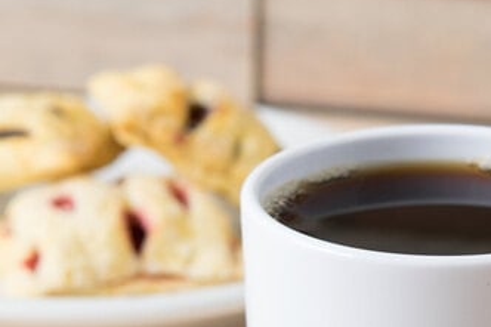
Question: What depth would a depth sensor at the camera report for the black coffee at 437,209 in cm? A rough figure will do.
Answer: It's about 52 centimetres away.

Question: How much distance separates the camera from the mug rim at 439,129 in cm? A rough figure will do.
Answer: Close to 53 centimetres.

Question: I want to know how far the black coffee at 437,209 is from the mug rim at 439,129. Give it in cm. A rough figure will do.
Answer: I get 2 centimetres.

